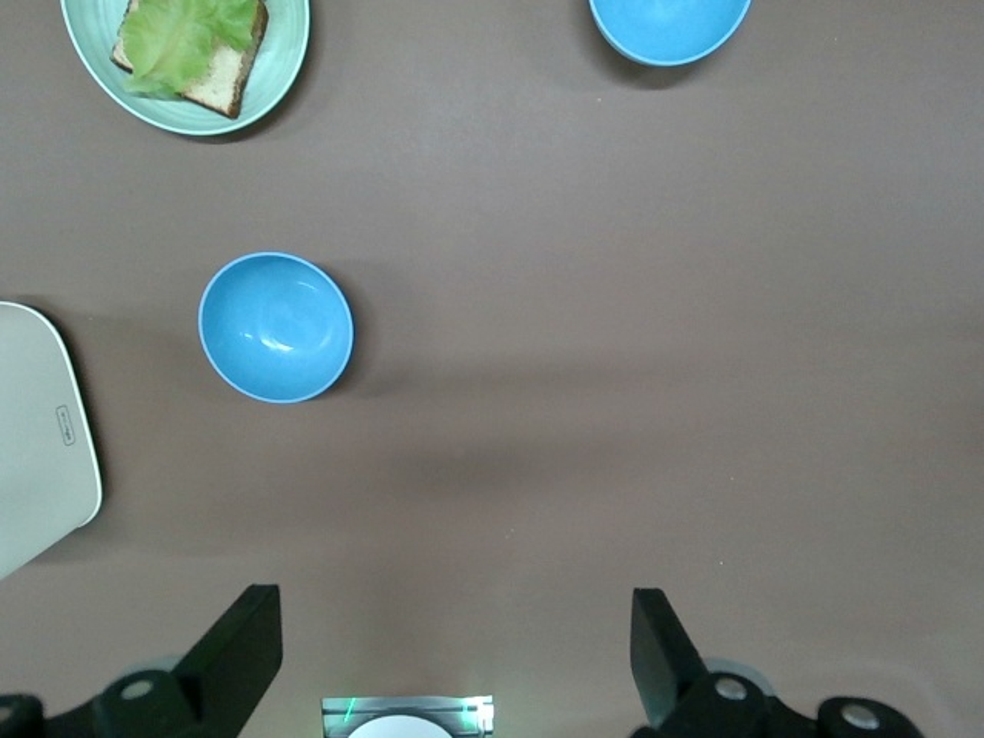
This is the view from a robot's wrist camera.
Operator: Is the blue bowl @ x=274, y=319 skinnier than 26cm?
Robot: Yes
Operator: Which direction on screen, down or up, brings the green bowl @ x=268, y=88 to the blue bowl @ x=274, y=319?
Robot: Down
